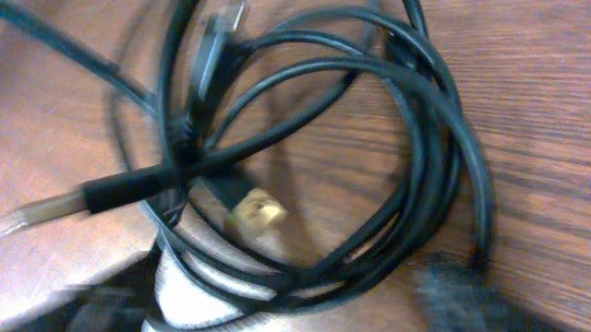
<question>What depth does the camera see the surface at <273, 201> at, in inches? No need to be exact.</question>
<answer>about 6 inches</answer>
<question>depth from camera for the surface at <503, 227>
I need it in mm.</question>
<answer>about 105 millimetres</answer>
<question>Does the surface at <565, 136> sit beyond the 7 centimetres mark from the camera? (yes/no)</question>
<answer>yes</answer>
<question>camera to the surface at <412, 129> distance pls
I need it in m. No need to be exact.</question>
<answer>about 0.12 metres</answer>
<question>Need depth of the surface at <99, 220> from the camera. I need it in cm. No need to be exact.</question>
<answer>about 23 centimetres</answer>
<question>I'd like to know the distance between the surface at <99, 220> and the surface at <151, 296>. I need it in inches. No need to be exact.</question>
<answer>about 7 inches</answer>
